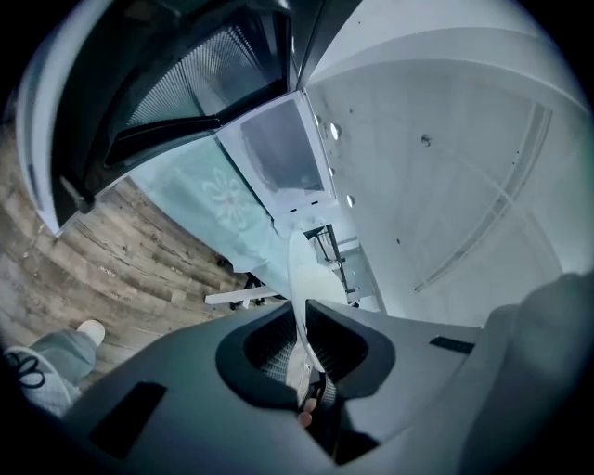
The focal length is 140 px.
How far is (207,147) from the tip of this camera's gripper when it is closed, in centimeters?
37.9

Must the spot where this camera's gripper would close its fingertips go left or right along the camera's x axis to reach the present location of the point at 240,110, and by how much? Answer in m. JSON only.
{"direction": "left", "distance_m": 0.125}

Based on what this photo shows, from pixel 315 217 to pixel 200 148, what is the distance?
399 mm

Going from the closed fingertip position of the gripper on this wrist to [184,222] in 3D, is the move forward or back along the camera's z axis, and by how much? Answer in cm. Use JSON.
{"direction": "forward", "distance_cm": 14.4}

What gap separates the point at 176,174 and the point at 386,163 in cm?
389.4

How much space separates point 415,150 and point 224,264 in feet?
11.53

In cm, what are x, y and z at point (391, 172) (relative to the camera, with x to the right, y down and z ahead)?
(224.8, -153.8, 282.8)

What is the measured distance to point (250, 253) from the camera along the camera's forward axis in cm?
38.5

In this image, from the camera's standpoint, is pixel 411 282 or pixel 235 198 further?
pixel 411 282

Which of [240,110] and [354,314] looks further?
[240,110]

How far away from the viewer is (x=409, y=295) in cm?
377.1

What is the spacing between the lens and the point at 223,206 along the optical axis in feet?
0.95

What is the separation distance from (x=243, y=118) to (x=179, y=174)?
201 millimetres

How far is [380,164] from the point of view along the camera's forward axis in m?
3.04

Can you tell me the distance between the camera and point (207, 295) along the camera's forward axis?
899 mm

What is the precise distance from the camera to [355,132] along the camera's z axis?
3.17m

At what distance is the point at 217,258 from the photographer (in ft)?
3.71

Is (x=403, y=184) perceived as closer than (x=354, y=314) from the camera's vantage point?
No

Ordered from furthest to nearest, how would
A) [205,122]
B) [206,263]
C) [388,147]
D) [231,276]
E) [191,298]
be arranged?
[388,147], [231,276], [206,263], [191,298], [205,122]

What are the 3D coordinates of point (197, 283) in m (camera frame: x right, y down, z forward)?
(-0.727, 0.346, 0.854)

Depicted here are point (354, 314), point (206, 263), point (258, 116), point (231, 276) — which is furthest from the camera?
point (231, 276)

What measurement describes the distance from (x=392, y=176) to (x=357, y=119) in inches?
68.23

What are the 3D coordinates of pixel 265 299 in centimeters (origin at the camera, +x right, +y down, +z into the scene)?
(-37.2, 74.2, 152.3)

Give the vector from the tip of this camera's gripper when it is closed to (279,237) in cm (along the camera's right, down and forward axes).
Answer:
(-8.2, -4.8, 46.0)

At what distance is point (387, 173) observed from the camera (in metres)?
2.95

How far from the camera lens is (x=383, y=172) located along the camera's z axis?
10.024 ft

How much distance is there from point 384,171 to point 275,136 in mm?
3765
